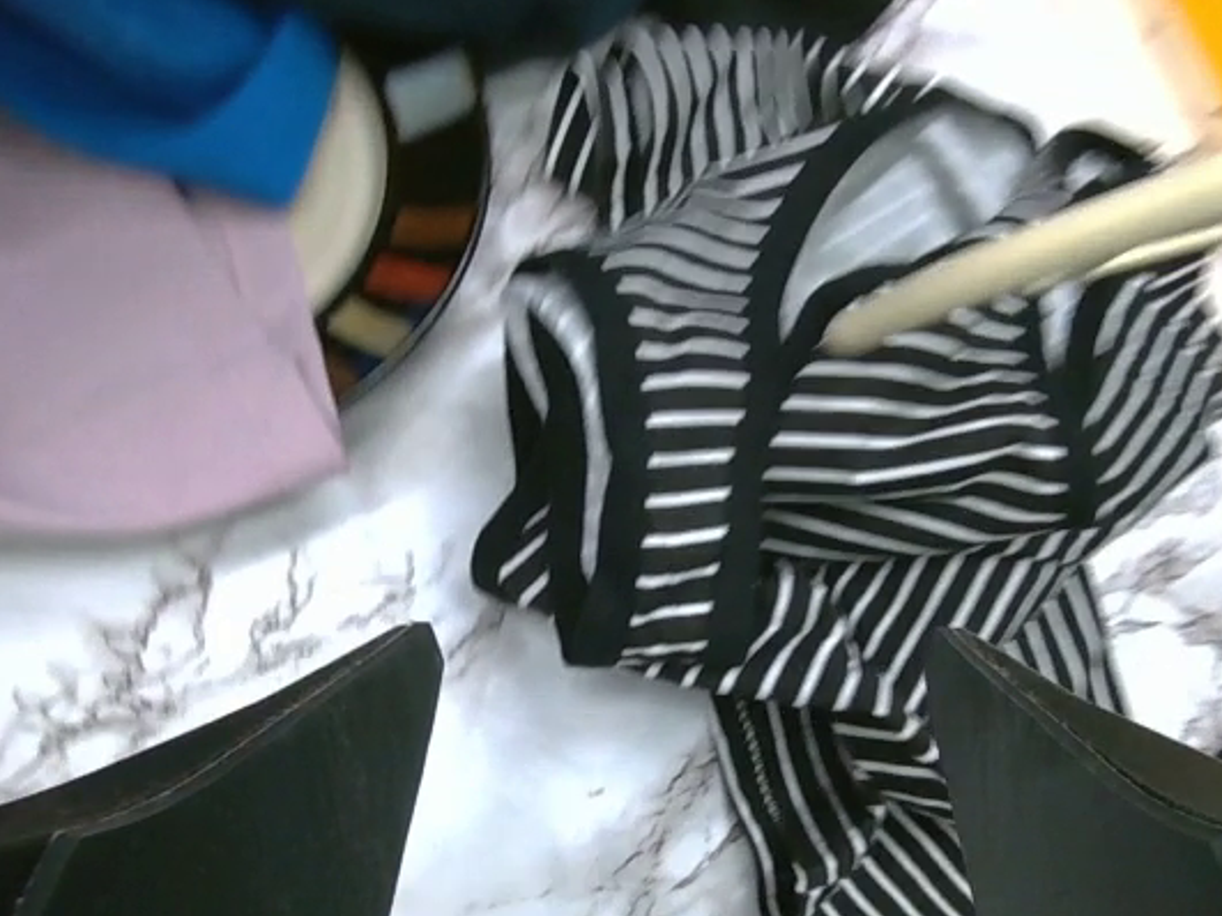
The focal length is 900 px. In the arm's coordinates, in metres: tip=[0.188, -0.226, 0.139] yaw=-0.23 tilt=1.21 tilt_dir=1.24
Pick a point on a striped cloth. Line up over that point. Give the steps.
Striped cloth: at (746, 516)
Going straight down, the gripper lands at: (586, 736)
Error right in the image ≈ 0.030 m
Error up in the image ≈ 0.047 m
Image right, in the arm's axes = (cos(yaw), sin(yaw)) = (cos(-0.23), sin(-0.23)) = (0.974, -0.228)
Image up, in the arm's axes = (-sin(yaw), cos(yaw)) = (0.228, 0.974)
Move = error right · image right + error up · image up = 0.030 · (0.974, -0.228) + 0.047 · (0.228, 0.974) = (0.040, 0.039) m
New position = tip + move = (0.188, -0.226) + (0.040, 0.039) = (0.228, -0.187) m
Length of the move = √(0.040² + 0.039²) = 0.056 m
Already lined up (within 0.02 m)? 0.056 ≥ 0.02, so no
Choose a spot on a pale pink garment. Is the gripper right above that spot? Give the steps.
Pale pink garment: at (153, 397)
Going straight down, the gripper lands at: (586, 736)
Error right in the image ≈ -0.121 m
Error up in the image ≈ 0.083 m
Image right, in the arm's axes = (cos(yaw), sin(yaw)) = (cos(-0.23), sin(-0.23)) = (0.974, -0.228)
Image up, in the arm's axes = (-sin(yaw), cos(yaw)) = (0.228, 0.974)
Move = error right · image right + error up · image up = -0.121 · (0.974, -0.228) + 0.083 · (0.228, 0.974) = (-0.099, 0.108) m
New position = tip + move = (0.188, -0.226) + (-0.099, 0.108) = (0.089, -0.118) m
Length of the move = √((-0.099)² + 0.108²) = 0.147 m
Lined up (within 0.02 m)? 0.147 ≥ 0.02, so no
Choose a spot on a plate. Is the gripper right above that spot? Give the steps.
Plate: at (394, 194)
Going straight down, the gripper lands at: (586, 736)
Error right in the image ≈ -0.069 m
Error up in the image ≈ 0.162 m
Image right, in the arm's axes = (cos(yaw), sin(yaw)) = (cos(-0.23), sin(-0.23)) = (0.974, -0.228)
Image up, in the arm's axes = (-sin(yaw), cos(yaw)) = (0.228, 0.974)
Move = error right · image right + error up · image up = -0.069 · (0.974, -0.228) + 0.162 · (0.228, 0.974) = (-0.030, 0.174) m
New position = tip + move = (0.188, -0.226) + (-0.030, 0.174) = (0.158, -0.052) m
Length of the move = √((-0.030)² + 0.174²) = 0.177 m
Lined up (within 0.02 m)? 0.177 ≥ 0.02, so no
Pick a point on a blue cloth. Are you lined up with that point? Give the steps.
Blue cloth: at (169, 79)
Going straight down, the gripper lands at: (586, 736)
Error right in the image ≈ -0.125 m
Error up in the image ≈ 0.166 m
Image right, in the arm's axes = (cos(yaw), sin(yaw)) = (cos(-0.23), sin(-0.23)) = (0.974, -0.228)
Image up, in the arm's axes = (-sin(yaw), cos(yaw)) = (0.228, 0.974)
Move = error right · image right + error up · image up = -0.125 · (0.974, -0.228) + 0.166 · (0.228, 0.974) = (-0.084, 0.190) m
New position = tip + move = (0.188, -0.226) + (-0.084, 0.190) = (0.104, -0.036) m
Length of the move = √((-0.084)² + 0.190²) = 0.208 m
Lined up (within 0.02 m)? 0.208 ≥ 0.02, so no
